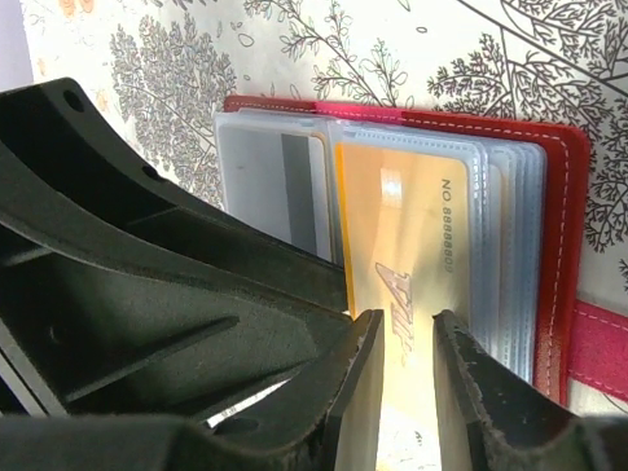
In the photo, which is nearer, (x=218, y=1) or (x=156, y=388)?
(x=156, y=388)

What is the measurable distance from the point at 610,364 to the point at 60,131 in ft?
0.545

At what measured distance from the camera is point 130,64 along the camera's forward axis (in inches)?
12.94

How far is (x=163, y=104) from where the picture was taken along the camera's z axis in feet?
1.002

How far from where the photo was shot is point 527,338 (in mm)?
133

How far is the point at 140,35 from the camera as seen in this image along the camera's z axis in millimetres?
307

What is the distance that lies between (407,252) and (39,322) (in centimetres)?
9.8

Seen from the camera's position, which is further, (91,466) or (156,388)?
(156,388)

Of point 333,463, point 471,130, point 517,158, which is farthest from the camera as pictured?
point 471,130

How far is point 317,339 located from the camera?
0.543 feet

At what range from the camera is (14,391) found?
16.1 cm

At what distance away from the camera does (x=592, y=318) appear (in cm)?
12.3

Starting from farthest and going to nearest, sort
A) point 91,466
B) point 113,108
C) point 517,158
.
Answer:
point 113,108, point 517,158, point 91,466

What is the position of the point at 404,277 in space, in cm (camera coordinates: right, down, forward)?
(2.6, 1.2, 16.0)

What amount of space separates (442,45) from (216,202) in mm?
164

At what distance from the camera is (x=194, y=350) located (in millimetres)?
167

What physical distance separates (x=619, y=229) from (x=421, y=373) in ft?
0.252

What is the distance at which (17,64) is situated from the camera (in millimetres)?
543

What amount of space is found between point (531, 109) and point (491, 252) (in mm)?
35

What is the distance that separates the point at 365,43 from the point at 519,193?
73 millimetres

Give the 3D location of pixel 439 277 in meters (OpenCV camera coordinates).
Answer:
(0.034, 0.011, 0.148)

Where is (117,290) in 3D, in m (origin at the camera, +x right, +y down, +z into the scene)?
(-0.051, 0.015, 0.159)

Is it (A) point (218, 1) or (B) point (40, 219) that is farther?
(A) point (218, 1)
